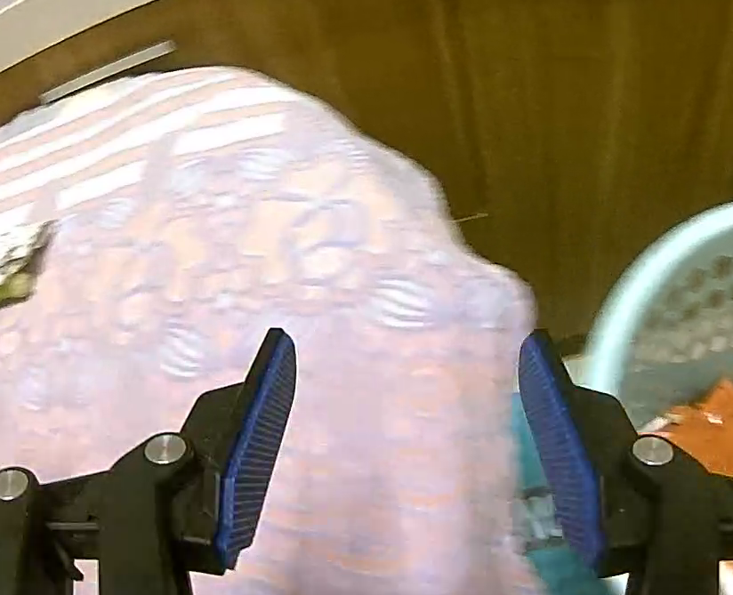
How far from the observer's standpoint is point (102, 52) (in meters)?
0.394

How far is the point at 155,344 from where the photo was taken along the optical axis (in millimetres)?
240

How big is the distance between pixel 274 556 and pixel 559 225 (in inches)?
21.41

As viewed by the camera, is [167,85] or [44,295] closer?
[44,295]

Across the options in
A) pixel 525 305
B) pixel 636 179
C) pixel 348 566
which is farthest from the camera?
pixel 636 179

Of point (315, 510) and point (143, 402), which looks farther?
point (143, 402)

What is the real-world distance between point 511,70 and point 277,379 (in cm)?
43.0

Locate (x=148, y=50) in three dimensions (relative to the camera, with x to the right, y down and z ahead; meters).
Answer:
(-0.186, -0.197, 0.394)

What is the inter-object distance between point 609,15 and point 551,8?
0.059 m

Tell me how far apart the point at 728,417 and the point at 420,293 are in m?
0.295

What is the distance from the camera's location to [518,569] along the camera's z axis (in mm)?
206

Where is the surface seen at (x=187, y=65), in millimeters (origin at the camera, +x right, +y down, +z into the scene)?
(-155, -190, 415)

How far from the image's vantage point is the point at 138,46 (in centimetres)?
39.6

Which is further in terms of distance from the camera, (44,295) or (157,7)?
(157,7)

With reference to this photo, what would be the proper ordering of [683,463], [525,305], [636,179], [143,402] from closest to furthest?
[683,463] < [143,402] < [525,305] < [636,179]

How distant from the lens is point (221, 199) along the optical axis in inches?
11.11

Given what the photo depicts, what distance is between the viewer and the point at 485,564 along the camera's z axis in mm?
180

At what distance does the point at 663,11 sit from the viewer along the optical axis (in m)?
0.393

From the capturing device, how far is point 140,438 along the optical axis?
0.215m

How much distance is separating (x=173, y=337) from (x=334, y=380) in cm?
8.0

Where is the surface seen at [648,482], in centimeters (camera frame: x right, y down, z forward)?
(4.1, 2.9, 7.1)

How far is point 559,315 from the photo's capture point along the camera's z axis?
784 mm

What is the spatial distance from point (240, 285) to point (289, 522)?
11.2cm
